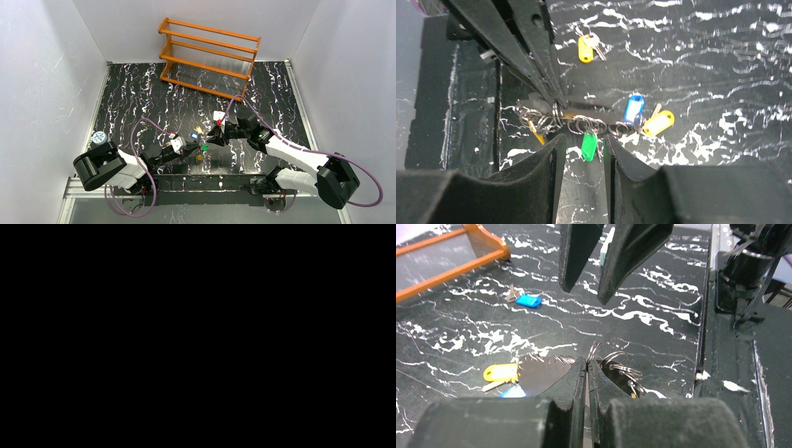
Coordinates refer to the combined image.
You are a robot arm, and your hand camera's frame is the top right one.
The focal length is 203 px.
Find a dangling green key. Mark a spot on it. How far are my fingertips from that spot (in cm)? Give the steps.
Where the fingertips would meet: pixel (583, 137), depth ≈ 14.9 cm
Dangling green key: pixel (588, 145), depth ≈ 26.4 cm
Forward = object depth − fingertip depth = 26.4 − 14.9 = 11.5 cm
Right of the fingertips ≈ 0.0 cm
Down from the fingertips ≈ 2.4 cm
Total distance = √(forward² + right² + down²) = √(11.5² + 0.0² + 2.4²) = 11.7 cm
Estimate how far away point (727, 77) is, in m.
0.305
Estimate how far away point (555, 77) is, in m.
0.174
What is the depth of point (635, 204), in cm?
5.4
